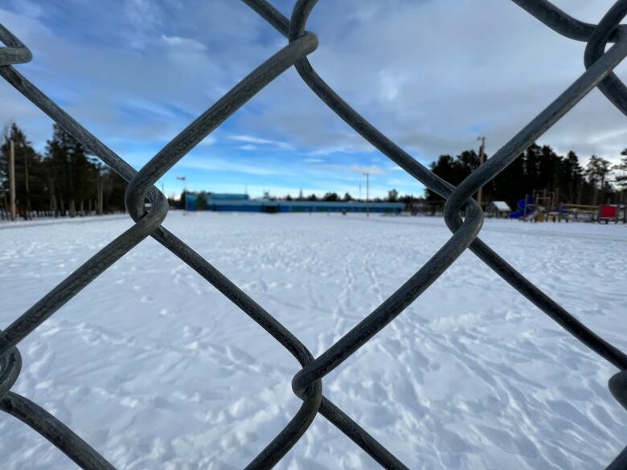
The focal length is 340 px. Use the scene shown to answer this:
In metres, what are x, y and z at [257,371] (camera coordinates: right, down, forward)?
(-0.38, 0.92, 2.28)

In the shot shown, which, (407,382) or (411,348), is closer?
(407,382)

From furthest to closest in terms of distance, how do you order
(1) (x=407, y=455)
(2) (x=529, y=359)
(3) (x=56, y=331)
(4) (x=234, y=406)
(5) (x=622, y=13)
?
(3) (x=56, y=331) > (2) (x=529, y=359) > (4) (x=234, y=406) > (1) (x=407, y=455) > (5) (x=622, y=13)

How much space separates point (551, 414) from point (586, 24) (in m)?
2.05

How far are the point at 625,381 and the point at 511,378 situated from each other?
2031 millimetres

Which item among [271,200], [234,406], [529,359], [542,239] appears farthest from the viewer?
[271,200]

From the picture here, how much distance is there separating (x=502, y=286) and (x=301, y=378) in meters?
4.79

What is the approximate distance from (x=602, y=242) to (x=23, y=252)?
49.6ft

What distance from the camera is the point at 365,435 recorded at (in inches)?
22.5

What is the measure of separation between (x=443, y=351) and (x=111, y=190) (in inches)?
2165

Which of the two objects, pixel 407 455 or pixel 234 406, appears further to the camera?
pixel 234 406

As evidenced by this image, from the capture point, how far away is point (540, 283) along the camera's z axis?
482cm

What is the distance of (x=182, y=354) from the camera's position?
250 cm

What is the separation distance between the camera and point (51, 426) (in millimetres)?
513

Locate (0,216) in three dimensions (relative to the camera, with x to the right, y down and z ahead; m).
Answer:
(-27.06, -1.60, 29.06)

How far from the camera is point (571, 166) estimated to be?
44219 mm

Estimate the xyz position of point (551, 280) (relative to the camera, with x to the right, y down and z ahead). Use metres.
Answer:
(3.49, 0.67, 4.92)

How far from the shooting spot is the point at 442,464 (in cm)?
148

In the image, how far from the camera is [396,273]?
215 inches

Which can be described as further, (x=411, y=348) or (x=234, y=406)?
(x=411, y=348)

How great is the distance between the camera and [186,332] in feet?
9.66

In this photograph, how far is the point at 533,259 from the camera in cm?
688

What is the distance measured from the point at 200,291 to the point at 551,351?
3.70 m
